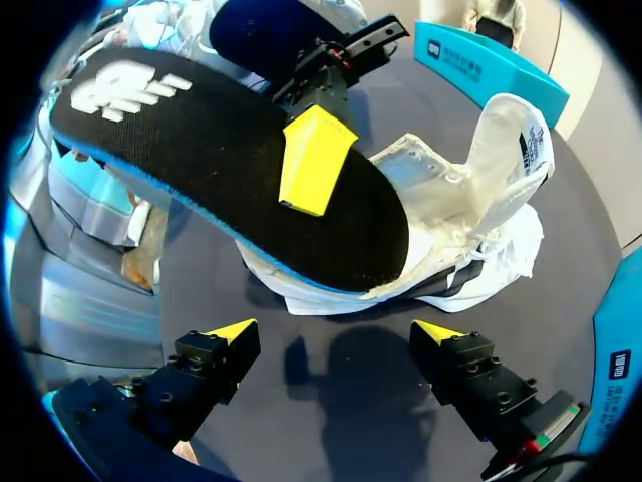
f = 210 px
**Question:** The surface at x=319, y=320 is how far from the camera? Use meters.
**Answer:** 0.194

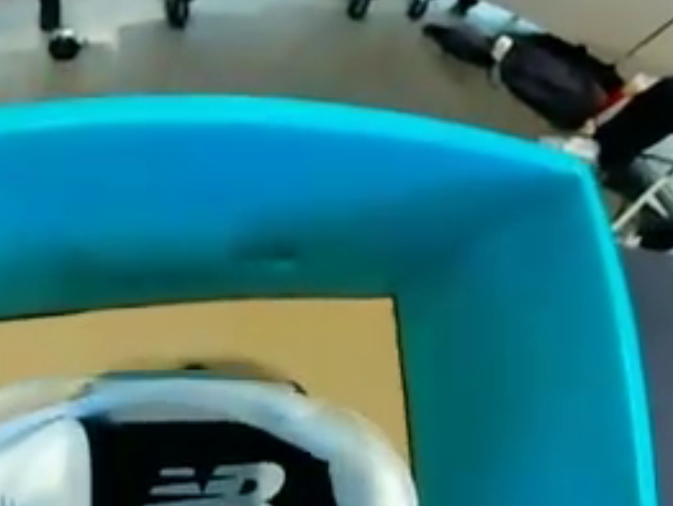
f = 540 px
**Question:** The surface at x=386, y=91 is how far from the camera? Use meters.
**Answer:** 1.414

